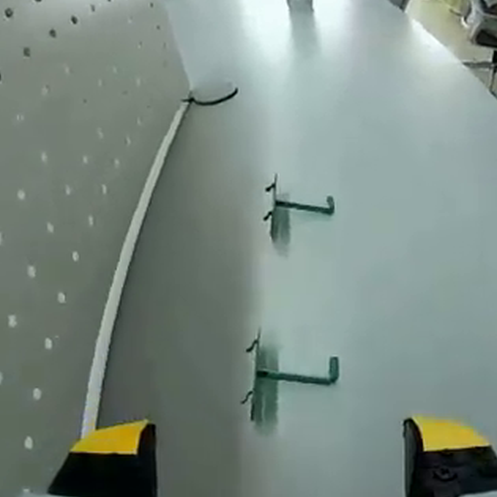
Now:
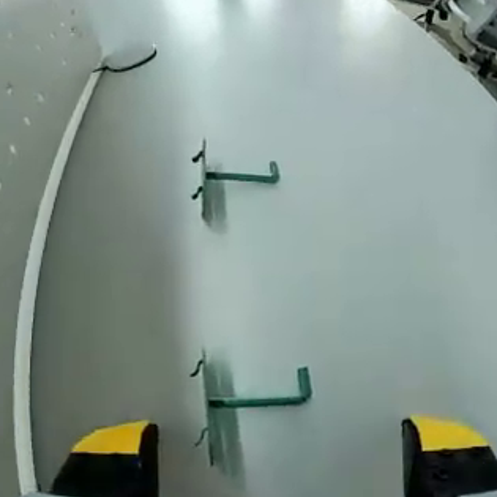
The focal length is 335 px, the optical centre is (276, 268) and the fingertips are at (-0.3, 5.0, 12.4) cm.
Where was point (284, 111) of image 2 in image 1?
[346, 151]
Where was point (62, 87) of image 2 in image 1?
[146, 113]
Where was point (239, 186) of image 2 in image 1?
[301, 214]
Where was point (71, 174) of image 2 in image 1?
[158, 199]
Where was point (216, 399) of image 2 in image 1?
[263, 370]
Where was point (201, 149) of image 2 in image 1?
[273, 181]
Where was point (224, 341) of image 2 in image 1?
[276, 327]
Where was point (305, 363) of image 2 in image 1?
[336, 354]
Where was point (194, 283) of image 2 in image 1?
[258, 284]
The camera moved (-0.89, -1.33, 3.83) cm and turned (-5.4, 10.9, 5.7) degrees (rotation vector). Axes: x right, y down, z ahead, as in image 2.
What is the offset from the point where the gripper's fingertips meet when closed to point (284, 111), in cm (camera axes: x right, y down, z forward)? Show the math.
Match in image 1: (346, 151)
Lens distortion: too large to triangulate
Estimated depth ≈ 20.3 cm
Right of the camera ≈ 0.5 cm
Down from the camera ≈ -10.4 cm
From the fingertips = (right, down, depth) − fingertips = (0.5, -10.4, 20.3) − (-0.3, 5.0, 12.4) = (0.8, -15.4, 7.9) cm
Between the fingers? no
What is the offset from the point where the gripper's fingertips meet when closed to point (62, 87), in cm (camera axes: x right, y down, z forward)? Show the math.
Match in image 1: (146, 113)
Lens distortion: too large to triangulate
Estimated depth ≈ 18.1 cm
Right of the camera ≈ -15.8 cm
Down from the camera ≈ -13.3 cm
From the fingertips = (right, down, depth) − fingertips = (-15.8, -13.3, 18.1) − (-0.3, 5.0, 12.4) = (-15.5, -18.3, 5.7) cm
Between the fingers? no
